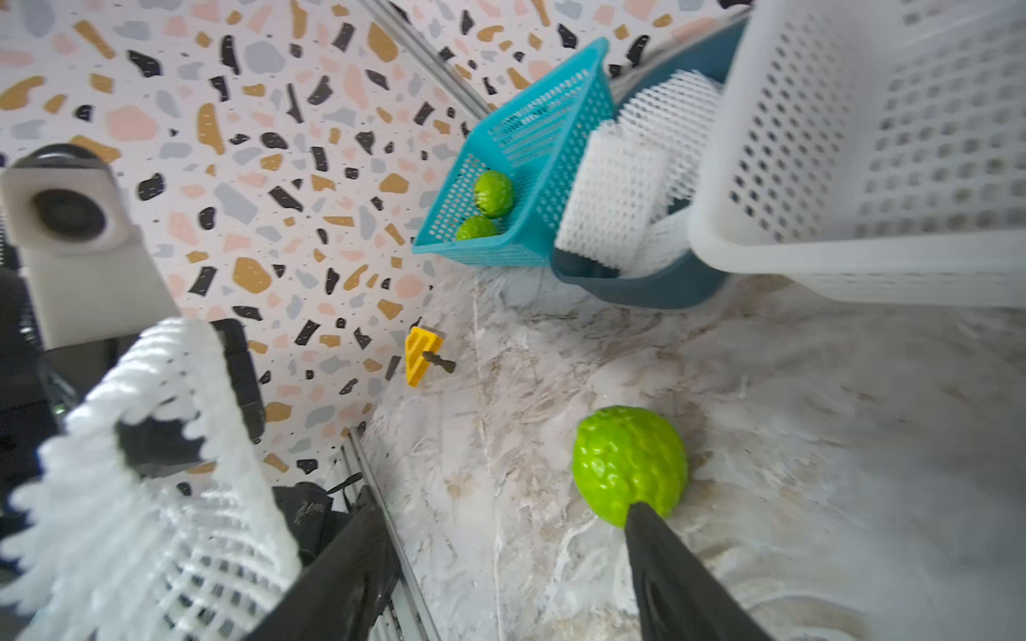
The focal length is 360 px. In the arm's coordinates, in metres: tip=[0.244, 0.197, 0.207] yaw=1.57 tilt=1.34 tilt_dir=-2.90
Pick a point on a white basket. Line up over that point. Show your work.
White basket: at (863, 174)
Spot straight below the gripper: (770, 609)
Error right in the picture ≈ 0.159 m
Error up in the picture ≈ 0.200 m
Picture right, in the arm's axes = (cos(yaw), sin(yaw)) = (cos(1.57), sin(1.57)) = (0.001, 1.000)
Picture up, in the arm's axes = (-sin(yaw), cos(yaw)) = (-1.000, 0.001)
Move = error right × picture right + error up × picture up = 0.159 × (0.001, 1.000) + 0.200 × (-1.000, 0.001) = (-0.200, 0.159) m
New position = tip + move = (0.244, 0.197) + (-0.200, 0.159) = (0.044, 0.356) m
Distance to move = √((-0.200)² + 0.159²) = 0.256 m
Lined up before the move (within 0.02 m)? 0.256 ≥ 0.02, so no
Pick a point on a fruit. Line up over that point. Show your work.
Fruit: at (628, 448)
Spot straight below the gripper: (770, 609)
Error right in the picture ≈ -0.026 m
Error up in the picture ≈ 0.070 m
Picture right, in the arm's axes = (cos(yaw), sin(yaw)) = (cos(1.57), sin(1.57)) = (0.001, 1.000)
Picture up, in the arm's axes = (-sin(yaw), cos(yaw)) = (-1.000, 0.001)
Move = error right × picture right + error up × picture up = -0.026 × (0.001, 1.000) + 0.070 × (-1.000, 0.001) = (-0.070, -0.026) m
New position = tip + move = (0.244, 0.197) + (-0.070, -0.026) = (0.174, 0.171) m
Distance to move = √((-0.070)² + (-0.026)²) = 0.075 m
Lined up before the move (within 0.02 m)? 0.075 ≥ 0.02, so no
